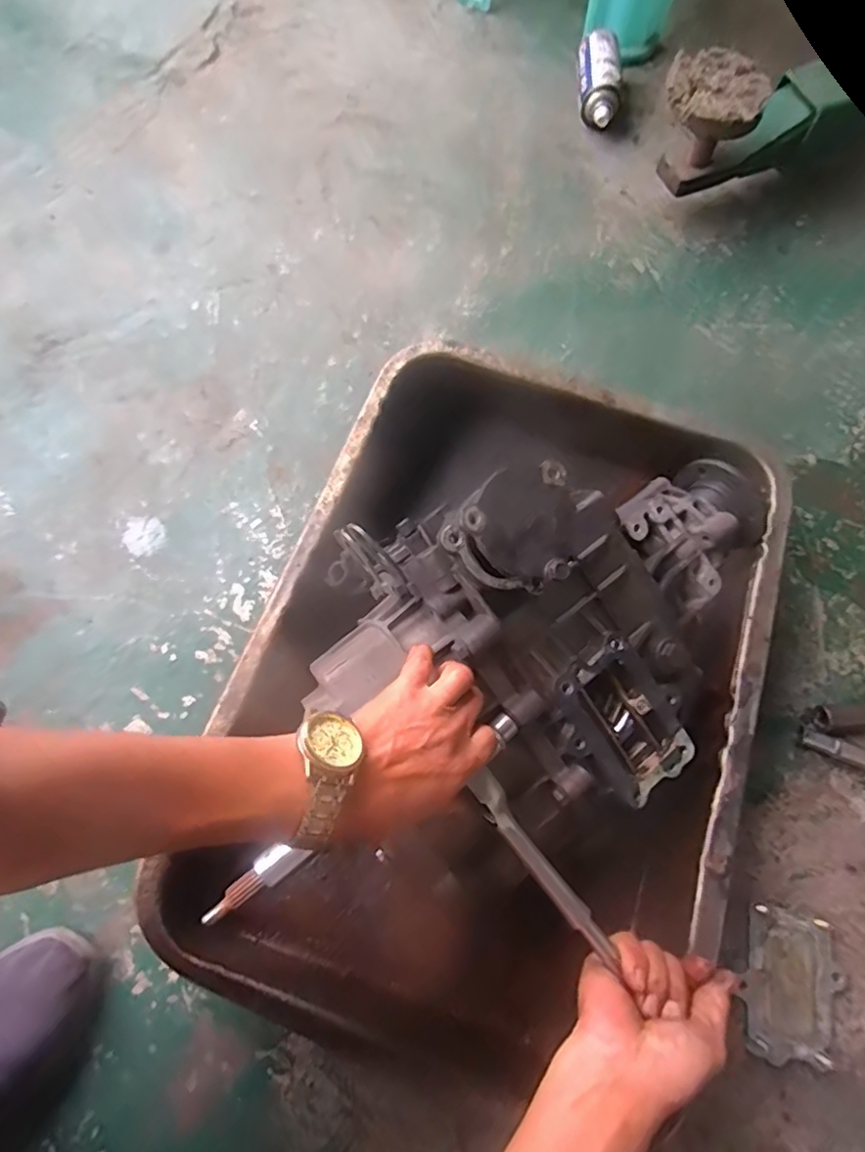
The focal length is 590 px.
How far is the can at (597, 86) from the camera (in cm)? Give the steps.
Endpoints: (600, 29), (600, 130)
Actual span ~ 15.5 cm
Span in the image = 130 - 29 = 101 px
Distance from the camera = focal length * actual span / span in the image = 590 * 15.5 / 101 = 90.5 cm
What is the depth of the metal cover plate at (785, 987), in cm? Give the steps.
Endpoints: (799, 915), (781, 1067)
Actual span ~ 13.7 cm
Span in the image = sqrt((799 - 781)**2 + (1067 - 915)**2) = 153 px
Distance from the camera = focal length * actual span / span in the image = 590 * 13.7 / 153 = 52.8 cm
